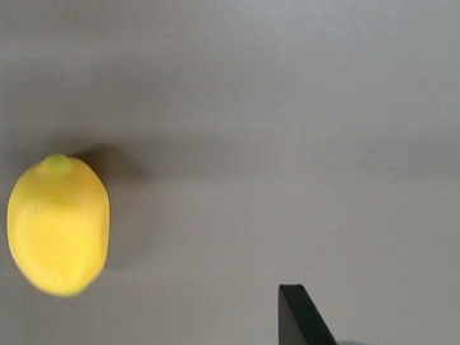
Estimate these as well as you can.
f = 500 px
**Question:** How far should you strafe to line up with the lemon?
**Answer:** Left 2.0 in

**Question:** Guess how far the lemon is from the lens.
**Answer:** 11.3 in

